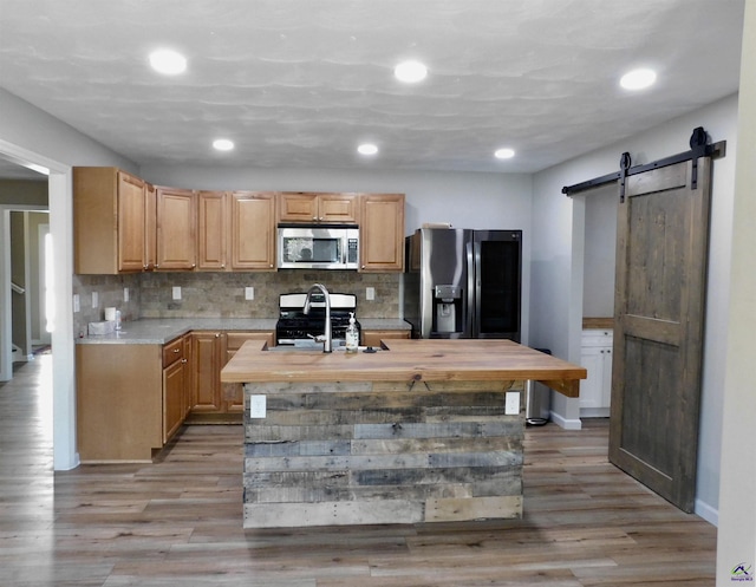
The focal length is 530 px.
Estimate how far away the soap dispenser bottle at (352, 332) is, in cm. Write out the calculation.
Endpoints: (352, 312), (352, 352)
True span ≈ 23.6 cm
Span in pixels = 352 - 312 = 40 px
Depth = focal length · true span / span in pixels = 530 · 23.6 / 40 = 312.7 cm
